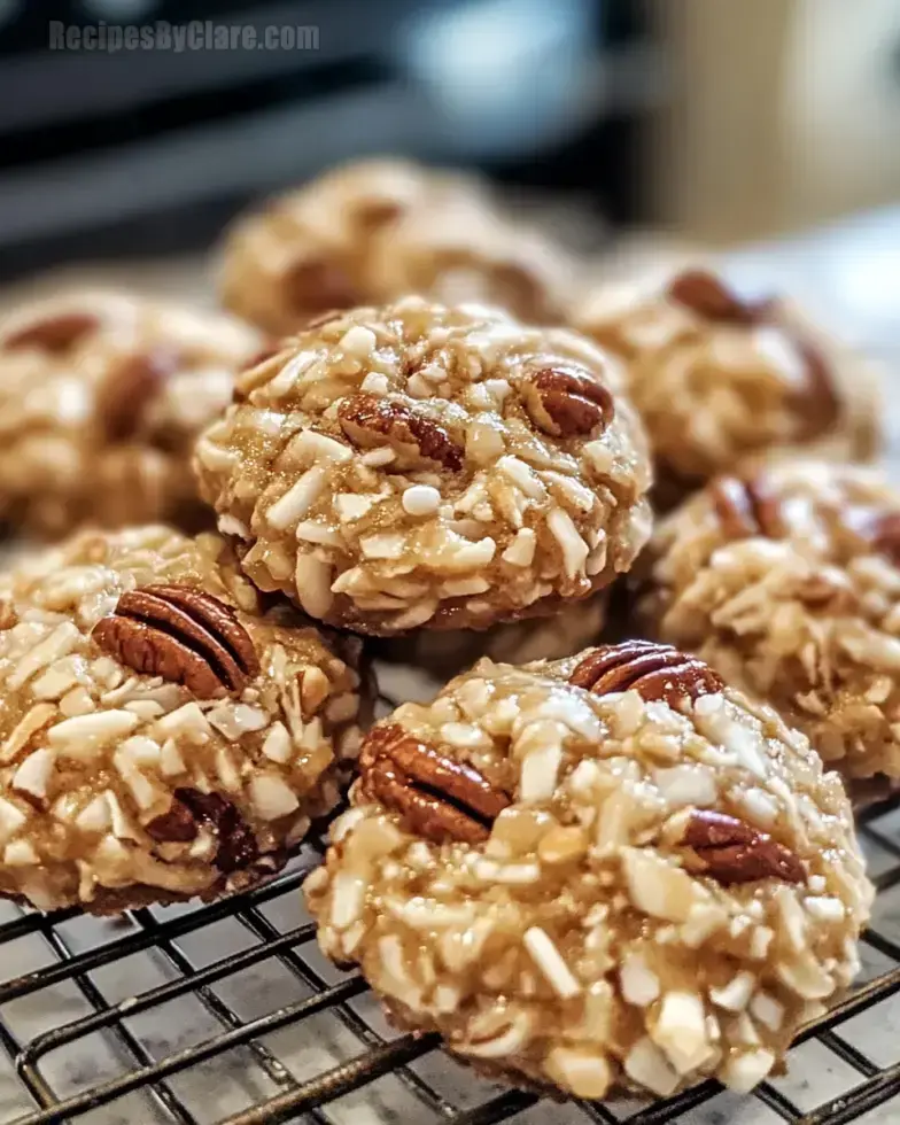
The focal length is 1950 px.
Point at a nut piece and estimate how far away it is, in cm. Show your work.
Pixel: (180, 638)
Edge pixels: (102, 618), (258, 666)
Apparent size = √((258 - 102)² + (666 - 618)²) = 163 px
Physical size ≈ 2.2 cm
Depth = focal length × physical size / apparent size = 1950 × 2.2 / 163 = 26.3 cm
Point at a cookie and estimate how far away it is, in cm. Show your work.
Pixel: (595, 876)
Edge pixels: (333, 844), (866, 908)
Apparent size = √((866 - 333)² + (908 - 844)²) = 537 px
Physical size ≈ 6.7 cm
Depth = focal length × physical size / apparent size = 1950 × 6.7 / 537 = 24.3 cm
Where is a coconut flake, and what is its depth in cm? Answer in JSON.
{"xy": [682, 1031], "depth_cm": 23.5}
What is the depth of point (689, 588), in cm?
29.9
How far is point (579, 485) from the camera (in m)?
0.268
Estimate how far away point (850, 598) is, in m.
0.290
